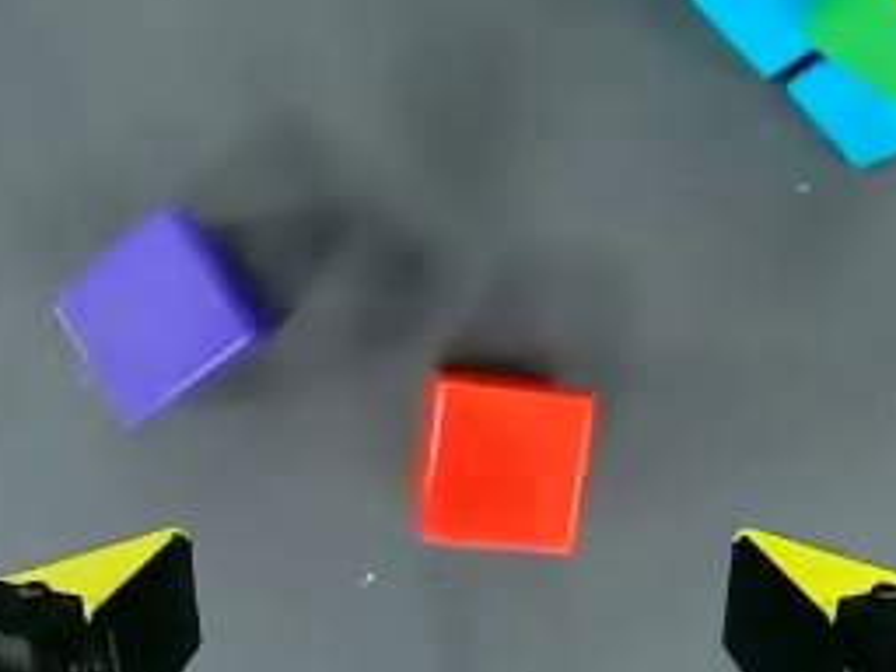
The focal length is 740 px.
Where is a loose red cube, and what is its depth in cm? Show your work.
Pixel: (505, 460)
Edges: (417, 454), (587, 476)
Size in the image = sqrt((587 - 417)^2 + (476 - 454)^2) = 171 px
True size: about 3.2 cm
Distance = focal length * true size / size in the image = 740 * 3.2 / 171 = 13.8 cm
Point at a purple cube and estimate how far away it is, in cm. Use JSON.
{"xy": [159, 313], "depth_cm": 12.4}
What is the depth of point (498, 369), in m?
0.162
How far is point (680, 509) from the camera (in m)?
0.166
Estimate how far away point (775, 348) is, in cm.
17.1
